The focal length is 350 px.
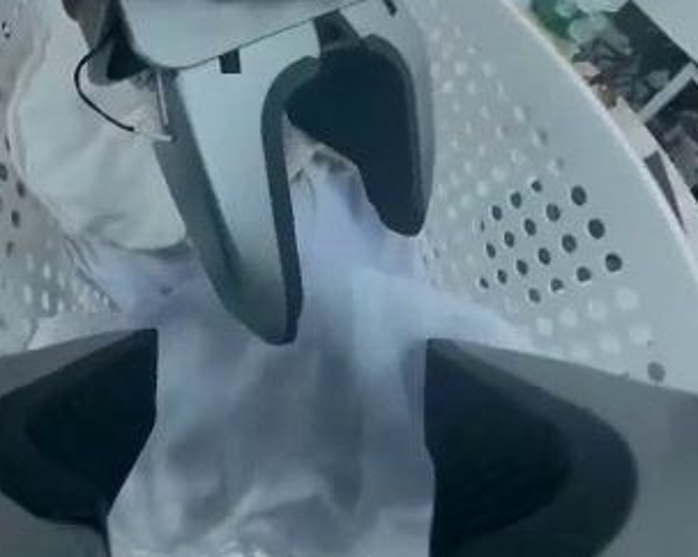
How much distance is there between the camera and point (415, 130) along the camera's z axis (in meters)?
0.12

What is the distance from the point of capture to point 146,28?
5.4cm

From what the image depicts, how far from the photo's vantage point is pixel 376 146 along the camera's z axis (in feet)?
0.42

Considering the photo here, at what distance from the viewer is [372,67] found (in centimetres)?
11.0
